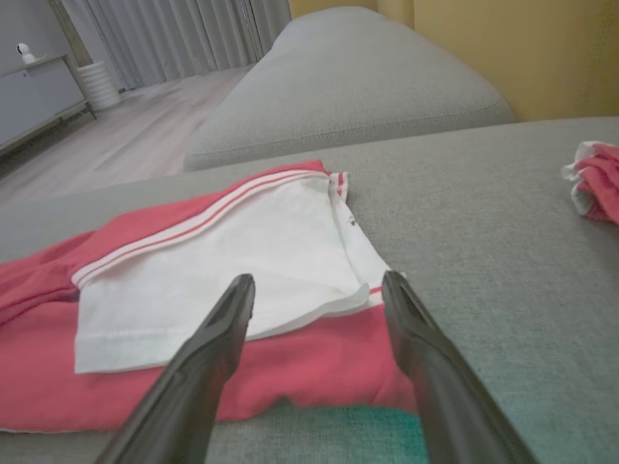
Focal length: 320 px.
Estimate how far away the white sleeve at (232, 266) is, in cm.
16.9
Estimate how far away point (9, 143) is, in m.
1.826
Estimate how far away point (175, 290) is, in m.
0.167
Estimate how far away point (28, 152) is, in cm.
213.5
